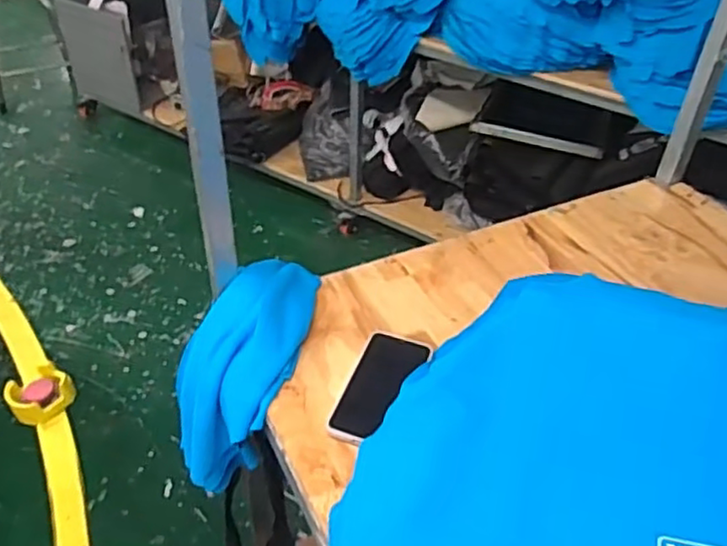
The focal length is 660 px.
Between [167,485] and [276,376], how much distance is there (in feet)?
3.079

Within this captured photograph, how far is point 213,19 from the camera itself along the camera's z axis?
2539 millimetres

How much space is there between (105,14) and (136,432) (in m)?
1.780

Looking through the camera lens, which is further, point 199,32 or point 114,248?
point 114,248

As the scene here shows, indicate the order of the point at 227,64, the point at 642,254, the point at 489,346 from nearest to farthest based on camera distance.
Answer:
the point at 489,346
the point at 642,254
the point at 227,64

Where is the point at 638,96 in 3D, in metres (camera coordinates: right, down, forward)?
(0.618, -0.397, 1.486)

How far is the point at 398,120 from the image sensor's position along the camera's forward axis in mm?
2271

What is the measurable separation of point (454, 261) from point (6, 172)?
231.1 centimetres

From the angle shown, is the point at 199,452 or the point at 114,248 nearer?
the point at 199,452

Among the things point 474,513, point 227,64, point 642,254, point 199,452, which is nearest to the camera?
point 474,513

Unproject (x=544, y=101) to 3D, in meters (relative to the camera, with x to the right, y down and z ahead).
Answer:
(0.568, -0.537, 2.071)

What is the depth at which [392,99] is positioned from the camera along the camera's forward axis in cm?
234.0

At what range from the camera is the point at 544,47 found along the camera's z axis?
155.5cm

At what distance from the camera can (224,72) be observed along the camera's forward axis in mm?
2659

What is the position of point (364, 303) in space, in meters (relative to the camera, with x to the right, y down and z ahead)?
(0.001, 0.040, 0.868)

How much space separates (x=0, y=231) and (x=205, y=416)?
74.18 inches

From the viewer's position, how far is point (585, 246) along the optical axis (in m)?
0.965

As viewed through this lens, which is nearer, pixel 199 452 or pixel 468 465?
pixel 468 465

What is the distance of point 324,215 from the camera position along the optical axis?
2.326m

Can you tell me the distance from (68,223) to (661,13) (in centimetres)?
194.1

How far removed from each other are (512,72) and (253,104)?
4.347 feet

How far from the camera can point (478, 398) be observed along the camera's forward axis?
2.132 feet

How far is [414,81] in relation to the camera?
2.330 meters
